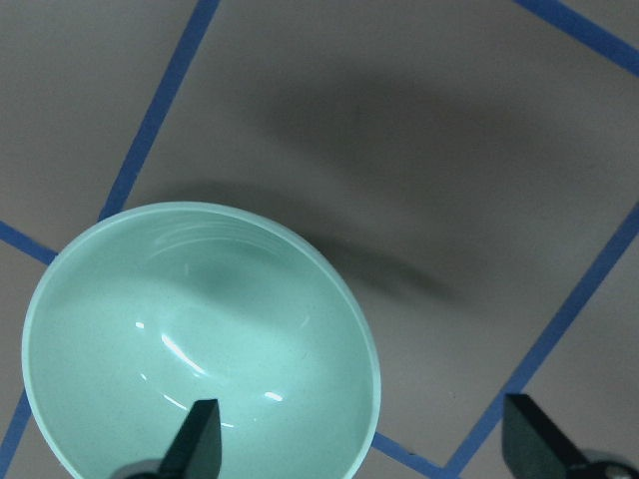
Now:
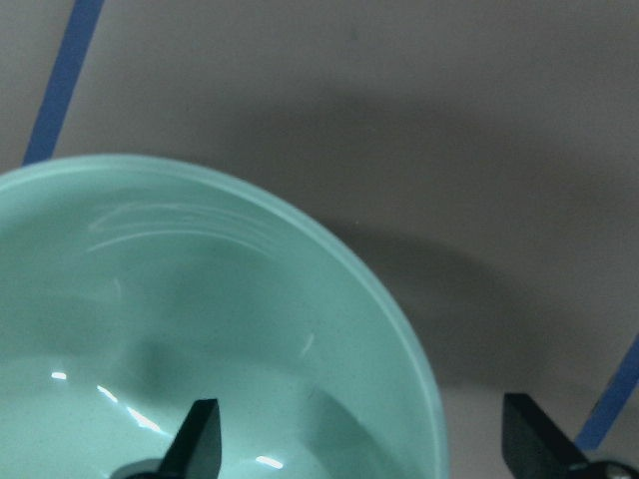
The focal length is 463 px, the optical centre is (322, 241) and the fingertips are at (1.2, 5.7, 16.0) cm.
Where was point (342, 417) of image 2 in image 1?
[324, 373]
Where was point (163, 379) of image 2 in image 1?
[202, 334]
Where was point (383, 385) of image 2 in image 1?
[347, 358]
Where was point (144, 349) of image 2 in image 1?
[191, 313]
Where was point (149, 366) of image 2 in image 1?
[194, 325]
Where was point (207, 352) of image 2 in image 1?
[234, 320]
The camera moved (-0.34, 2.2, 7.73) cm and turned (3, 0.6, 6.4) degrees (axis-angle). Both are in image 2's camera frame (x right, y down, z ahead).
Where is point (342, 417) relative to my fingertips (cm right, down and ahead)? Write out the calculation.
In image 1: (324, 373)
Lens distortion: small, but the parallax is too slight for a reliable depth
Depth ≈ 16.8 cm
Right of the camera = (x - centre x) · depth / focal length = (342 - 322) · 16.8 / 463 = 0.7 cm
Down from the camera = (y - centre y) · depth / focal length = (417 - 241) · 16.8 / 463 = 6.4 cm
Offset = (right, down, depth) - fingertips = (0.7, 6.4, 16.8) - (1.2, 5.7, 16.0) = (-0.5, 0.7, 0.8) cm
Would closing now pinch that exact spot? maybe
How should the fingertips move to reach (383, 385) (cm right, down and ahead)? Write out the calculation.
In image 1: (347, 358)
Lens distortion: small
Corrected for the turn = (347, 358) rotated by (-3, -0.6, -6.4) degrees = (357, 381)
Shift in x = 357 - 383 = -26 px
Pixels from centre = 357 - 322 = 35 px
Depth = (focal length · move right - pixels from centre · move ahead) / shift = (463 · (-0.34) - 35 · 7.73) / (-26) = (-157.42 - 270.55) / (-26) = -427.97 / (-26) = 16.5 cm
Right of the camera = (x - centre x) · depth / focal length = (383 - 322) · 16.5 / 463 = 2.2 cm
Down from the camera = (y - centre y) · depth / focal length = (385 - 241) · 16.5 / 463 = 5.1 cm
Offset = (right, down, depth) - fingertips = (2.2, 5.1, 16.5) - (1.2, 5.7, 16.0) = (1.0, -0.6, 0.5) cm
Would closing now pinch that exact spot? maybe
